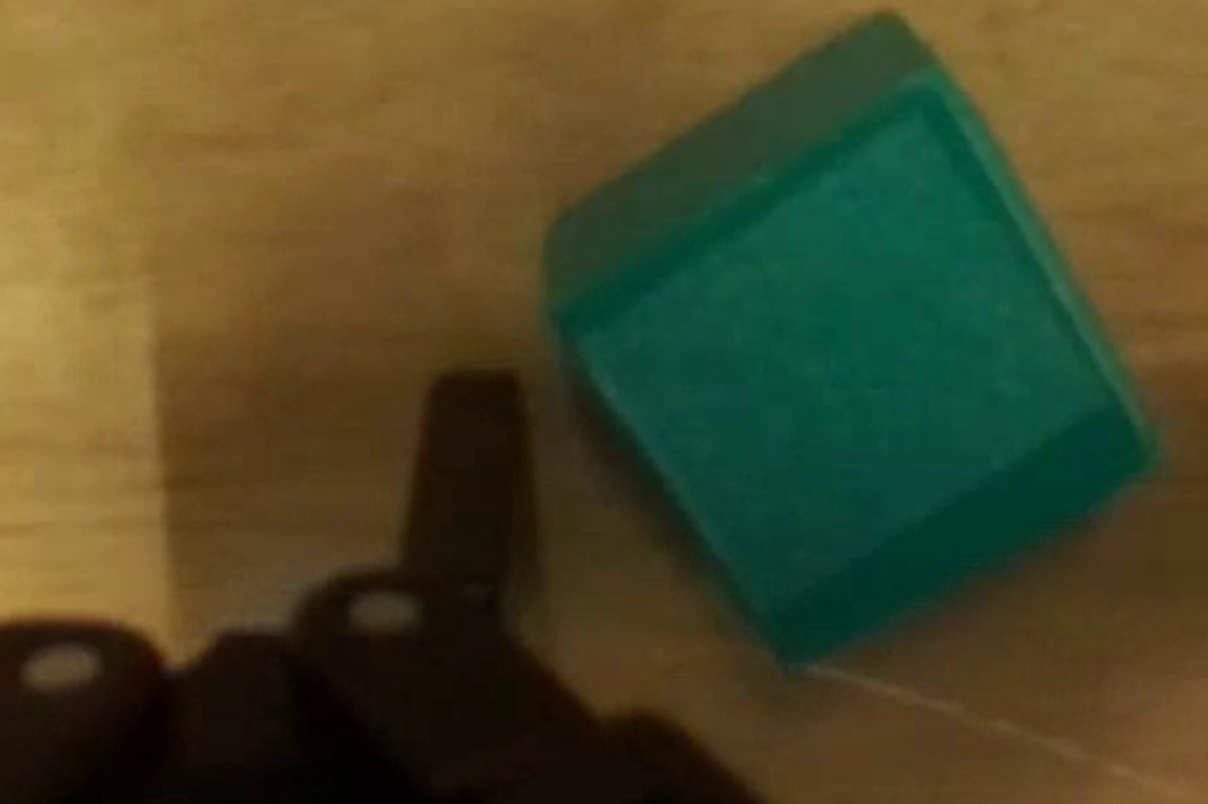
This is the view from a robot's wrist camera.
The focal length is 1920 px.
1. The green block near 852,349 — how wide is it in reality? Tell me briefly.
I'd say 3.5 cm.
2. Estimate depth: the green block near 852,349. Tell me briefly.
14.0 cm or so.
